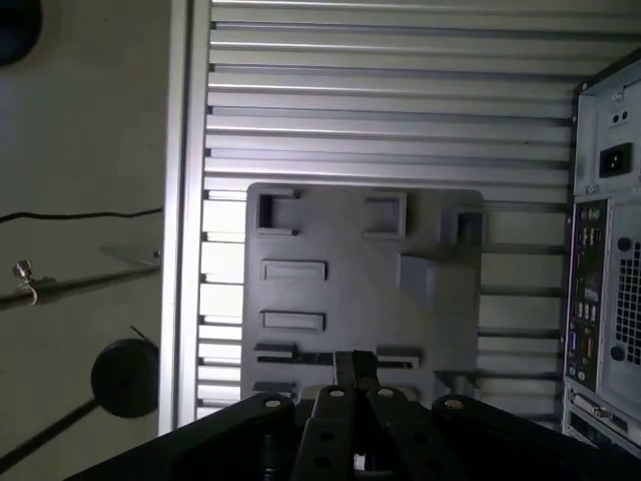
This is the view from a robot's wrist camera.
what depth is the thin dark strip at pixel [295, 357] at
In centimeters, please. Digits only.

36.0

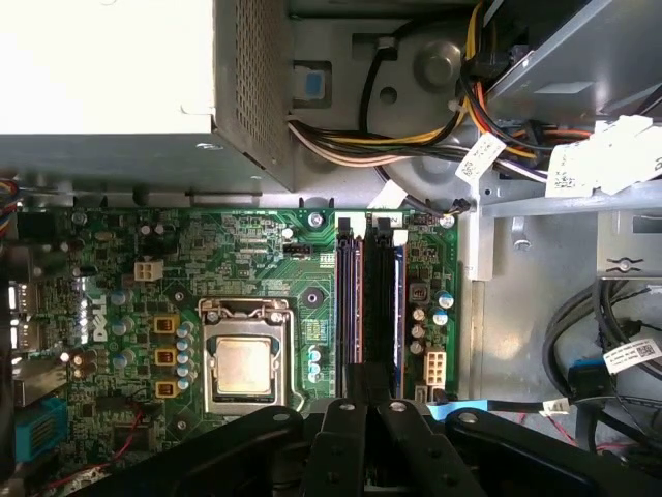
what depth is the green motherboard at pixel [249, 260] at
In centimeters, please. Digits only.

22.8

